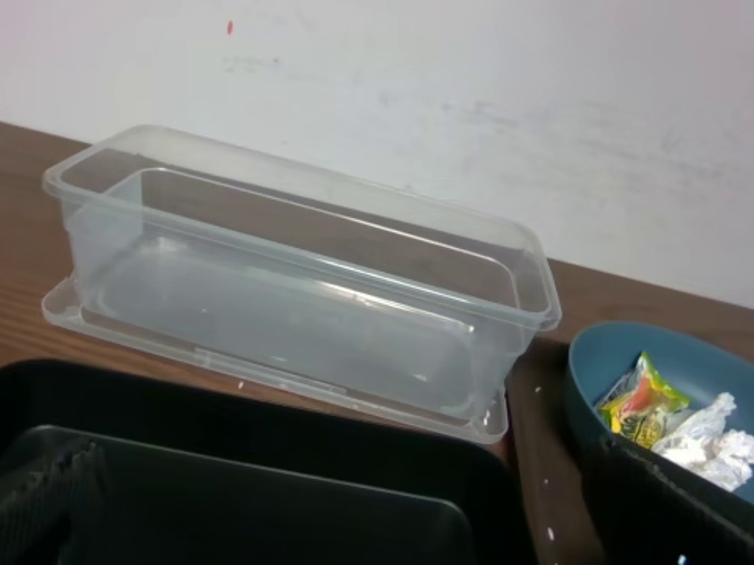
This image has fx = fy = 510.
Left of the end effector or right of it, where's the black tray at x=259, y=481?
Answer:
left
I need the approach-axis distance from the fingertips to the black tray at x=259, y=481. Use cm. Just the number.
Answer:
12.9
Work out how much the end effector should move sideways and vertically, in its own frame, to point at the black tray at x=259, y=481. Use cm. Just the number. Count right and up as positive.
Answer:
(-4.4, -14.4)
